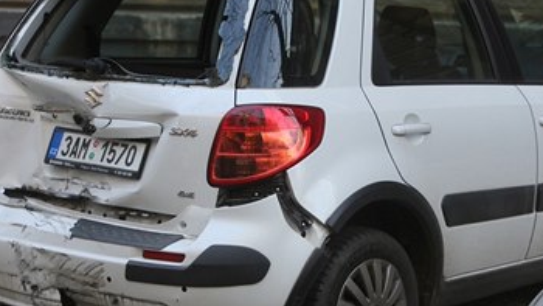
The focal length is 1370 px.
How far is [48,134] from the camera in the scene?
5.13 m

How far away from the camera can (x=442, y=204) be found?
529cm

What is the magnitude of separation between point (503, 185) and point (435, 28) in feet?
2.28

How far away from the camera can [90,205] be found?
16.3 feet

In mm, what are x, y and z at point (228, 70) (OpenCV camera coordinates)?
(-150, -289, 4820)

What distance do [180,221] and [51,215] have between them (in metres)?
0.57

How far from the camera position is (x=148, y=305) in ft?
15.5

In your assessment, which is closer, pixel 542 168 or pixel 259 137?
pixel 259 137

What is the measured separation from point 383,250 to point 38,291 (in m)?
1.27

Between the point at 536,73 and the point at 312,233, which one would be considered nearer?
the point at 312,233

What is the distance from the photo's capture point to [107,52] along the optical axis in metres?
5.67

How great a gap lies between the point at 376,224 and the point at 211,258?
87 centimetres

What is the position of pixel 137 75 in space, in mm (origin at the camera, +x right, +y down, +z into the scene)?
(-489, -283, 5002)

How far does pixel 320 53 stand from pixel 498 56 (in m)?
1.04

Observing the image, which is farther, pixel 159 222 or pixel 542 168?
pixel 542 168

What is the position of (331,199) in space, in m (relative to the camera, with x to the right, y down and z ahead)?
(0.21, 0.16, 4.82)

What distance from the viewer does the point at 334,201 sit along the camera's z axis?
4.83 m

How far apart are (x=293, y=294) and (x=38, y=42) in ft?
5.12

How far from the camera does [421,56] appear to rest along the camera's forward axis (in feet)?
17.9

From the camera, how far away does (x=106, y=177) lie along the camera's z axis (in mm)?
4925

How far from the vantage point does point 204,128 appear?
4.71 meters
